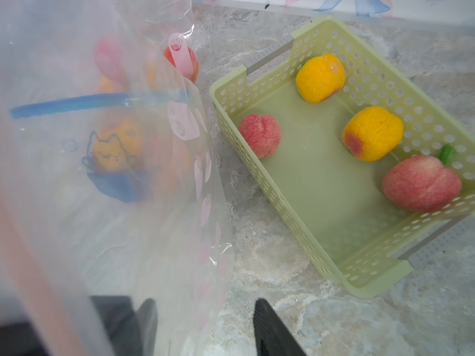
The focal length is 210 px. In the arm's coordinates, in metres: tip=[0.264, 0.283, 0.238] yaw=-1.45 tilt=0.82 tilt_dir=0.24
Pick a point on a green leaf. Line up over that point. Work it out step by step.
Green leaf: at (447, 154)
Where the gripper would land: (228, 284)
Offset right in the picture ≈ 0.280 m
Offset up in the picture ≈ 0.147 m
Picture right, in the arm's axes = (cos(yaw), sin(yaw)) = (cos(-1.45), sin(-1.45)) = (0.121, -0.993)
Picture up, in the arm's axes = (-sin(yaw), cos(yaw)) = (0.993, 0.121)
Move = offset right · picture right + offset up · picture up = 0.280 · (0.121, -0.993) + 0.147 · (0.993, 0.121) = (0.180, -0.260) m
Goal = tip + move = (0.264, 0.283) + (0.180, -0.260) = (0.444, 0.023) m
Distance to move = √(0.180² + (-0.260)²) = 0.316 m
Lined up to begin with (within 0.02 m)? 0.316 ≥ 0.02, so no
